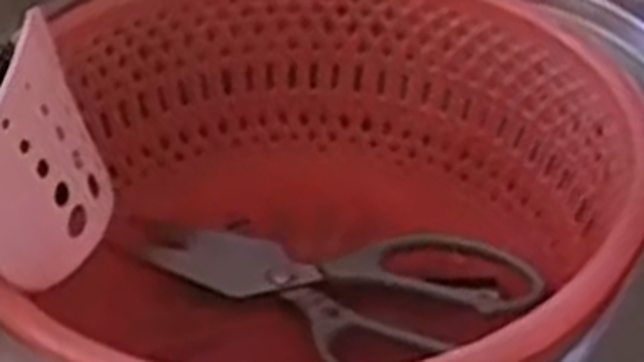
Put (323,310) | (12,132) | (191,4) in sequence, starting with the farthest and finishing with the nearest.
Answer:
(191,4) > (323,310) > (12,132)

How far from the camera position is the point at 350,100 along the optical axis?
2.417 feet

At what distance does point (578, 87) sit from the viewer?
646mm

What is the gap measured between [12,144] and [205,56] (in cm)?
25.3

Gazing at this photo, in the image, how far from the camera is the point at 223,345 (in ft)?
2.078

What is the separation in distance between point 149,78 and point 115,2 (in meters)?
0.050

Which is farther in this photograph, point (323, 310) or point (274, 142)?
point (274, 142)

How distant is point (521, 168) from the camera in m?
0.684

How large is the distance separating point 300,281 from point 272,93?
0.454ft

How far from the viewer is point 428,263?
0.656m

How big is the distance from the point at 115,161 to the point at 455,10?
19.8cm

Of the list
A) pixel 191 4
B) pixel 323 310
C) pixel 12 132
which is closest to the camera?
pixel 12 132

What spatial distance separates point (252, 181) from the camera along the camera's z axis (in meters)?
0.737

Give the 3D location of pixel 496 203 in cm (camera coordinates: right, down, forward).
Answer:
(9.0, 1.2, 70.1)

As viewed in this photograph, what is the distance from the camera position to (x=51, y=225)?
0.494 metres

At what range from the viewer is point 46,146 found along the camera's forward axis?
19.41 inches

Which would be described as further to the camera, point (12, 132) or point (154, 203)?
point (154, 203)

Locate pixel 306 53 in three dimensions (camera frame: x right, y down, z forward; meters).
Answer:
(-0.008, -0.070, 0.731)

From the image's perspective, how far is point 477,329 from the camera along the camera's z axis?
0.618 meters

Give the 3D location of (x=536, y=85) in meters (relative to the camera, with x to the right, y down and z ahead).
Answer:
(0.107, -0.048, 0.674)

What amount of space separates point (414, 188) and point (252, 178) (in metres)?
0.089

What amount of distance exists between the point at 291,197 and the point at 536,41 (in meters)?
0.162
